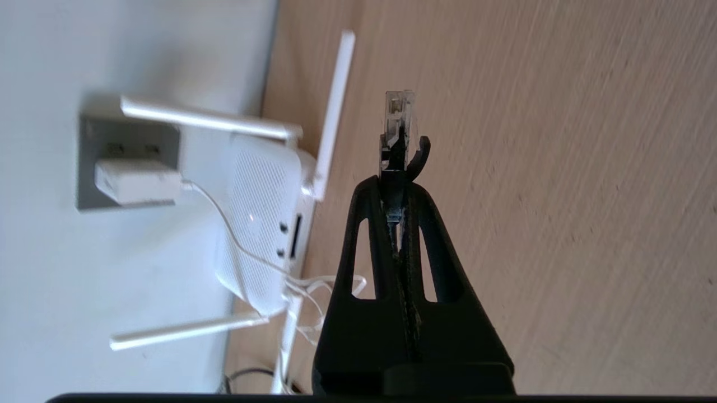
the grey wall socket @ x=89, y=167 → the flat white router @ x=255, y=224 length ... 6.5 in.
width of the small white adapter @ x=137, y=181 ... 1.7 in.
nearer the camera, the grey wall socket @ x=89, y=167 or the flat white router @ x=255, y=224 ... The grey wall socket.
